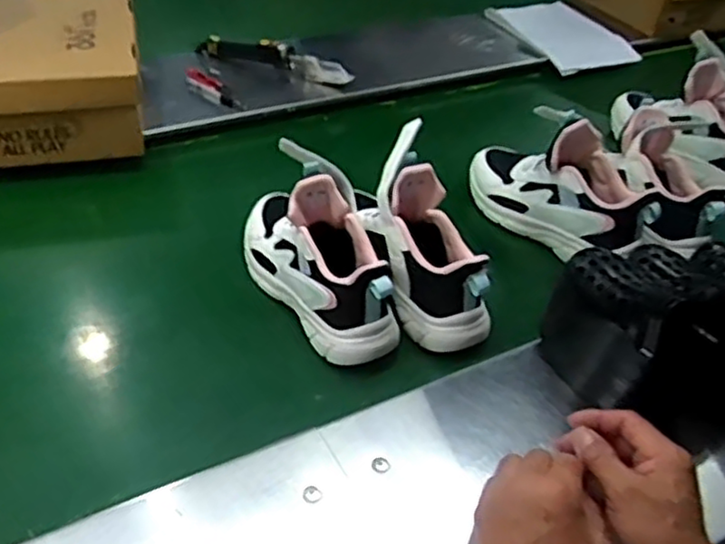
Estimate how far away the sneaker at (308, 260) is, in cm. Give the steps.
Edges: (281, 138), (382, 356)
Real size across the line of sight: about 25.0 cm
Size in the image = sqrt((382 - 281)^2 + (356 - 138)^2) = 240 px
Focal length: about 690 px
Depth = focal length * real size / size in the image = 690 * 25.0 / 240 = 71.9 cm
